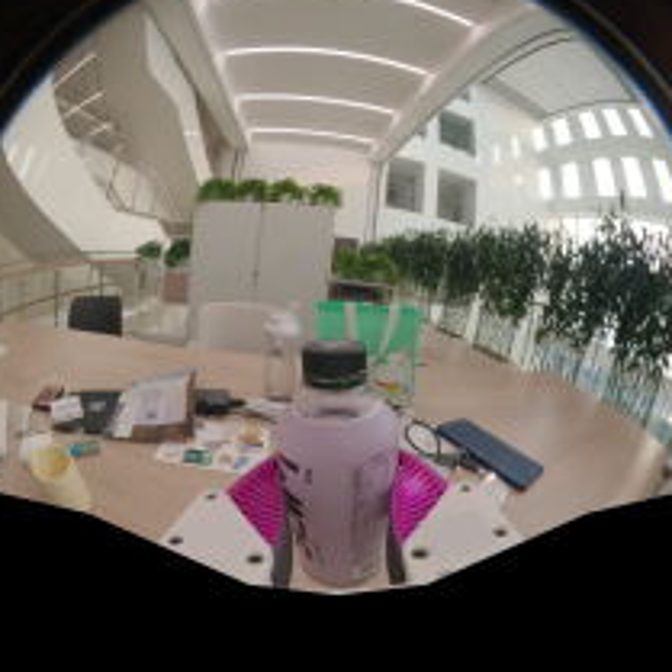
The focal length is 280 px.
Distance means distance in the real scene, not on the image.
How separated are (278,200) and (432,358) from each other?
274.6cm

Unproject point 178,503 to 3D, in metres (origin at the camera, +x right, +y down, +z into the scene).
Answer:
(-0.231, 0.242, 0.304)

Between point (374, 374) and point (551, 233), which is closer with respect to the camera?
point (374, 374)

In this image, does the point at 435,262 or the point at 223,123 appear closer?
the point at 435,262

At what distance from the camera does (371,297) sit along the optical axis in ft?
10.336

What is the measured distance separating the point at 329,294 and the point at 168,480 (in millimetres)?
2795

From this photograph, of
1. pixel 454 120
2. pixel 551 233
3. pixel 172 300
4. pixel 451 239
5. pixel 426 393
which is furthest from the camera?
pixel 454 120

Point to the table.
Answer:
(226,384)

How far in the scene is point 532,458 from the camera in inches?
19.04

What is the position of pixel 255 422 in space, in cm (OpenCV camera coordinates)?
(-17.4, 18.7, 57.0)

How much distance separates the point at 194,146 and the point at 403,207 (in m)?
5.115

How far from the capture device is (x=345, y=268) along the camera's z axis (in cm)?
305.0

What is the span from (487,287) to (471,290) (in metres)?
0.324

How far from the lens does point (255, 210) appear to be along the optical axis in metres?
2.634

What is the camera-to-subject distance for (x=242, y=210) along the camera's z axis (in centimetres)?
261.2

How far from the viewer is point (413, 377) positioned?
0.690 m

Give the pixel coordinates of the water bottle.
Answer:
[336,464]

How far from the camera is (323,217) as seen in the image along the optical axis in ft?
9.044

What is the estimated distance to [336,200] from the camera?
9.388 ft
